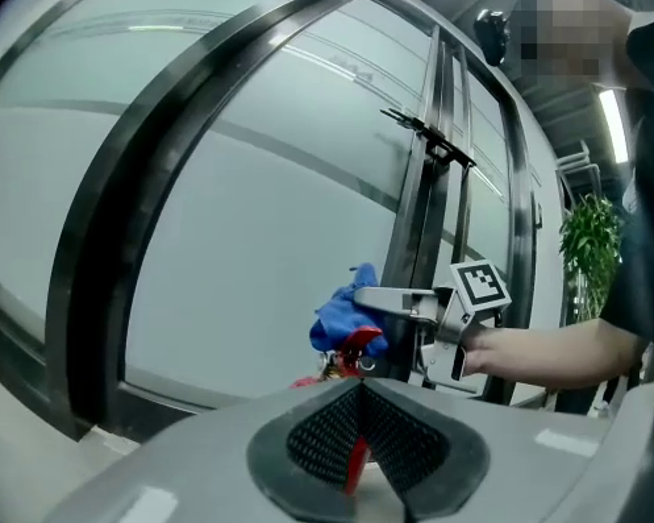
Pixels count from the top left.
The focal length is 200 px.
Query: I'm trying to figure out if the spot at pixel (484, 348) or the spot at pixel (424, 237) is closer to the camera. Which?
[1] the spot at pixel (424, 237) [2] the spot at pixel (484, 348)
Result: 2
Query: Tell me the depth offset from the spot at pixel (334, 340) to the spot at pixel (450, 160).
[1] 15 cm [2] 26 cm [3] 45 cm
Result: 3
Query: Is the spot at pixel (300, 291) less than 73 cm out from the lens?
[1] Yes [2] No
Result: 1
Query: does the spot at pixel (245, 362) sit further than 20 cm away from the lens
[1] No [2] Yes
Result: 2
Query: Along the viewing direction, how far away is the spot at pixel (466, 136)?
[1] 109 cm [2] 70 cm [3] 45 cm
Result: 2
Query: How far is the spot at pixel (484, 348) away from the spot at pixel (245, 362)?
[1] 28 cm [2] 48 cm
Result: 2
